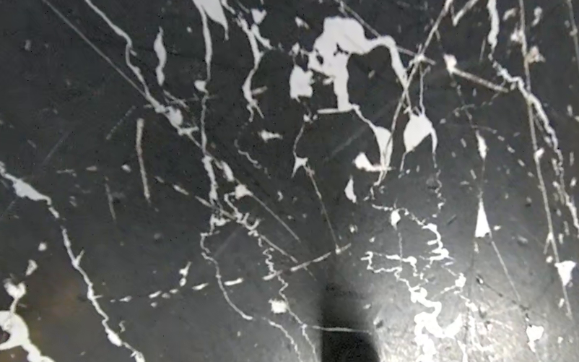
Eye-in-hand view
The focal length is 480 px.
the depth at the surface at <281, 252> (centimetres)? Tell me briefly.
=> Approximately 14.1cm.
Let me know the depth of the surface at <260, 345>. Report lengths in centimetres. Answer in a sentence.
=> The camera is 14.7cm from the surface at <260, 345>.
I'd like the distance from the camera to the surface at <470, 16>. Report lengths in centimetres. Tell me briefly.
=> About 12.6cm from the camera.
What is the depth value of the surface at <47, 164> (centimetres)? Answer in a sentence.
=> It's roughly 14.0cm from the lens.
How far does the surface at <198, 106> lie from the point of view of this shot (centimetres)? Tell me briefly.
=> About 13.5cm.
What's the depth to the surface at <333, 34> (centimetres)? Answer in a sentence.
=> I'd say 12.9cm.
